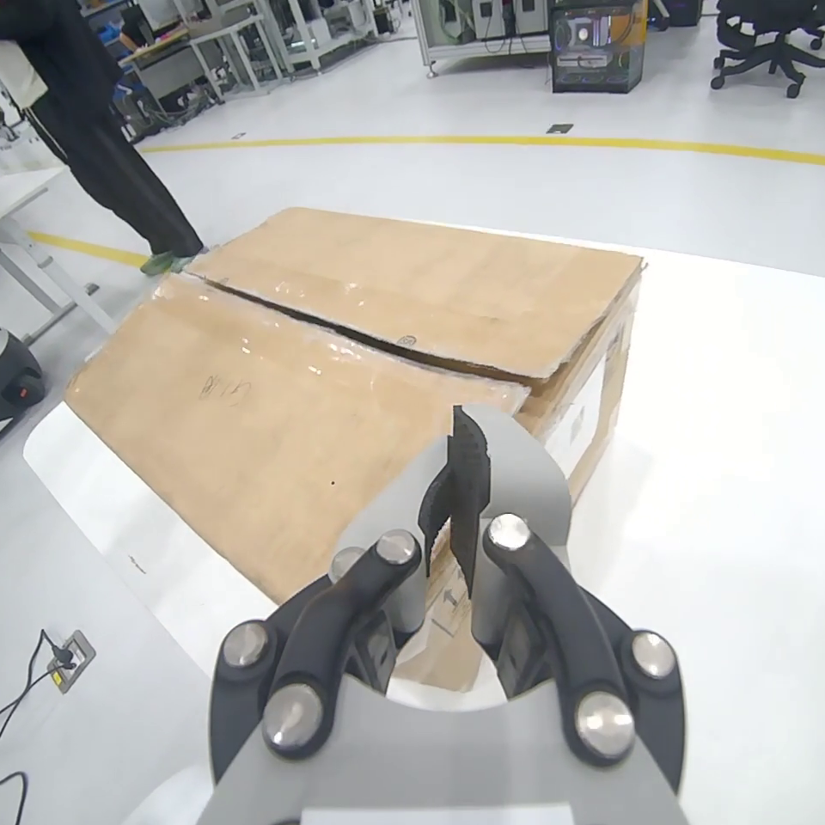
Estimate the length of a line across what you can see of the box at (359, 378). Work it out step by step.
True span: about 29.5 cm
Endpoints: (127, 463), (638, 277)
Span in the image = sqrt((638 - 127)^2 + (463 - 277)^2) = 544 px
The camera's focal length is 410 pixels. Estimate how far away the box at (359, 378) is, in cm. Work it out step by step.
Distance = focal length * true span / span in the image = 410 * 29.5 / 544 = 22.2 cm
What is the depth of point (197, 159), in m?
3.148
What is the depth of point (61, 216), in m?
3.199
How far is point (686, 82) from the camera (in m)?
2.098
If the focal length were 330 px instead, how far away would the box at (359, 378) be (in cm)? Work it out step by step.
Distance = focal length * true span / span in the image = 330 * 29.5 / 544 = 17.9 cm
